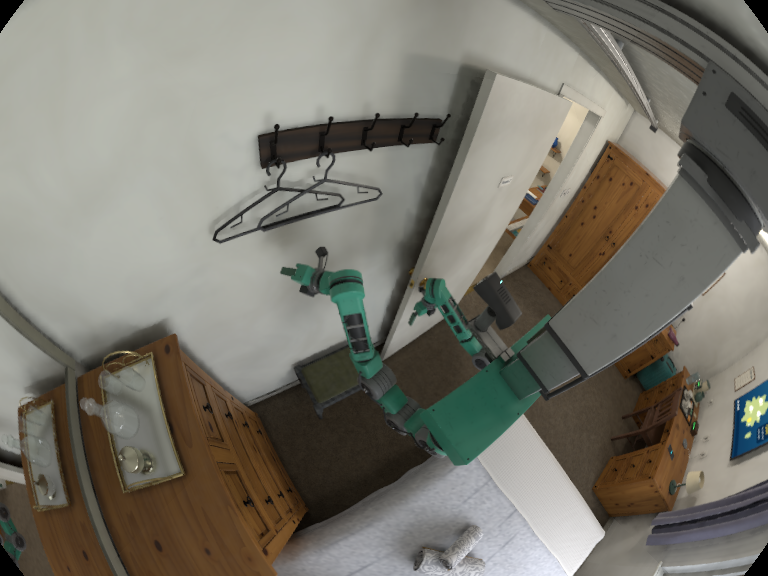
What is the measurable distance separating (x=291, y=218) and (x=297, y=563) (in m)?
1.545

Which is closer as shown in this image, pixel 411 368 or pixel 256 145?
pixel 256 145

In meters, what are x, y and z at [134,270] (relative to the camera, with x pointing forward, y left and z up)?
(0.574, 0.723, 0.051)

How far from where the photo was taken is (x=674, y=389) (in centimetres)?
166.0

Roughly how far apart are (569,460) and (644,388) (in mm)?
1750

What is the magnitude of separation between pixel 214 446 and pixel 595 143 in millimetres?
3143

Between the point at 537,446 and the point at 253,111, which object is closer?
the point at 253,111

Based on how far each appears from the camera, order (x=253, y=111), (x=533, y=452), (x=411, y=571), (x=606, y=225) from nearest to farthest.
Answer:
(x=253, y=111)
(x=411, y=571)
(x=533, y=452)
(x=606, y=225)

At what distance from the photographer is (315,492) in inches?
58.56

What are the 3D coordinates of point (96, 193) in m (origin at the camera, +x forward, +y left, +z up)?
(0.365, 0.664, 0.218)

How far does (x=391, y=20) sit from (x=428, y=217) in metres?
0.879

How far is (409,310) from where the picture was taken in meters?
1.618

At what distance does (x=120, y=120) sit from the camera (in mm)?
306

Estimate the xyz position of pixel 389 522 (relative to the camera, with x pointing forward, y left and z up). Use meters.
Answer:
(1.039, -0.027, -1.169)

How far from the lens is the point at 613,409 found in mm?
2140

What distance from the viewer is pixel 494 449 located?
1334 millimetres

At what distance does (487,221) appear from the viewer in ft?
4.531

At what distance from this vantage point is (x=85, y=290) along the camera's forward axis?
0.477 meters

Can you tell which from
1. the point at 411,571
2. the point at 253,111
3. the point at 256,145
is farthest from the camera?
the point at 411,571

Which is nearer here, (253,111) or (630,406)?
(253,111)

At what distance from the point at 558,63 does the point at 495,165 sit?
672 mm

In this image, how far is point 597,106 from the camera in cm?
122.1

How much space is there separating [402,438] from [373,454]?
0.246m
